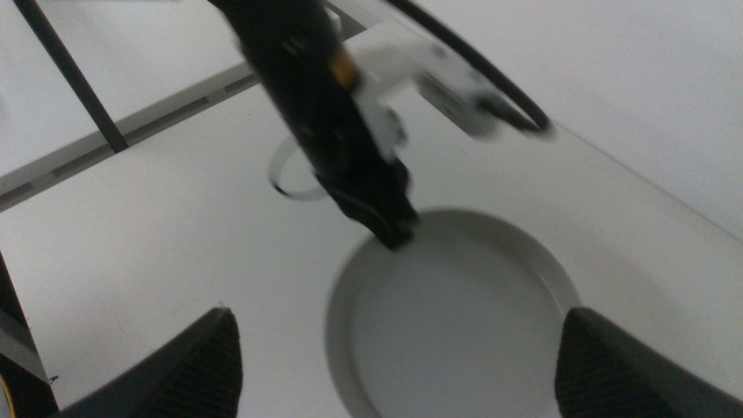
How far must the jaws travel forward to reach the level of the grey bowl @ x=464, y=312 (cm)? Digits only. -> 32.4
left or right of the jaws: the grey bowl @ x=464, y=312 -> right
